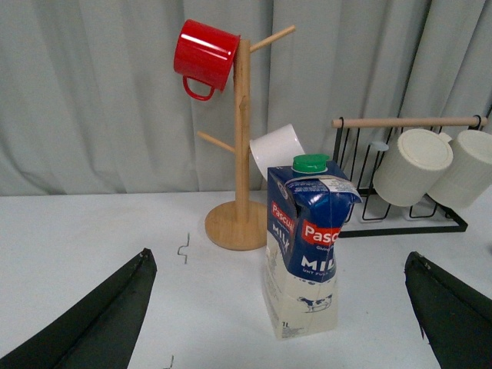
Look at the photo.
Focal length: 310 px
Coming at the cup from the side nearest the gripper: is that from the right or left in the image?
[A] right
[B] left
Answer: [A]
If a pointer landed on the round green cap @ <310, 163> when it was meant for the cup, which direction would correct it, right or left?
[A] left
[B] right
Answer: [A]
